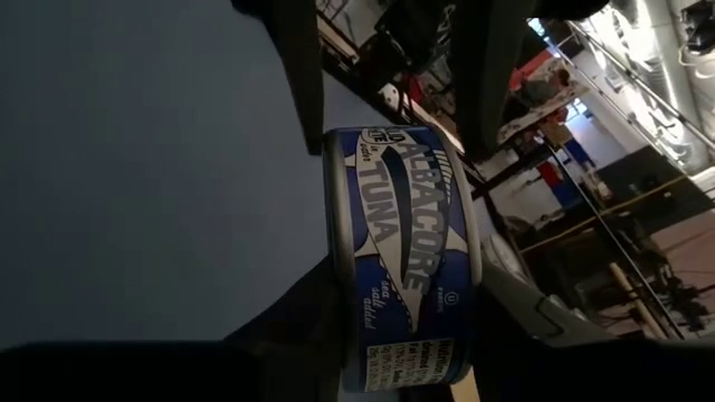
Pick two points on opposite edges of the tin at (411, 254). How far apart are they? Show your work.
True size ≈ 3.1 cm
Opposite edges: (334, 262), (479, 248)
Size in pixels = √((479 − 334)² + (262 − 248)²) = 146 px
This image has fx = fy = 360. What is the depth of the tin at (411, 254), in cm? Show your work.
Distance from the camera = focal length × true size ÷ size in pixels = 360 × 3.1 ÷ 146 = 7.6 cm
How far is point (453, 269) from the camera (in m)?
0.077
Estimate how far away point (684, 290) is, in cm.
252.0
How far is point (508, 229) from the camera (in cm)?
71.5
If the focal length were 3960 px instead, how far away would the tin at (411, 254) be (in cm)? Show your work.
Distance from the camera = focal length × true size ÷ size in pixels = 3960 × 3.1 ÷ 146 = 84.1 cm
